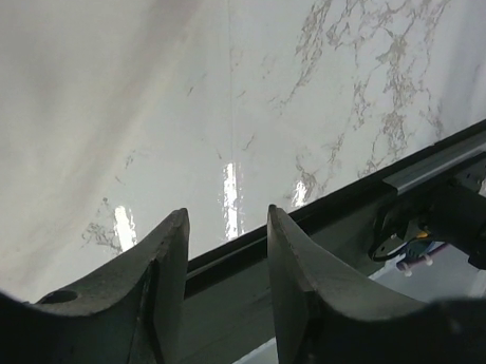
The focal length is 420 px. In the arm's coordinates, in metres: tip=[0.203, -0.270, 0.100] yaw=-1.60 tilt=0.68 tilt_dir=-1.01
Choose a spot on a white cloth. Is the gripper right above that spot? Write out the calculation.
White cloth: pixel (37, 27)
Spot straight below the gripper: (127, 131)
Gap right in the picture ≈ -0.033 m
Gap up in the picture ≈ 0.056 m
Picture right, in the arm's axes = (cos(yaw), sin(yaw)) = (cos(-1.60), sin(-1.60)) = (-0.029, -1.000)
Picture up, in the arm's axes = (-sin(yaw), cos(yaw)) = (1.000, -0.029)
Move = gap right × picture right + gap up × picture up = -0.033 × (-0.029, -1.000) + 0.056 × (1.000, -0.029) = (0.057, 0.031) m
Target = tip + move = (0.203, -0.270) + (0.057, 0.031) = (0.260, -0.239) m
Distance to move = √(0.057² + 0.031²) = 0.065 m
Lined up (within 0.02 m)? 0.065 ≥ 0.02, so no
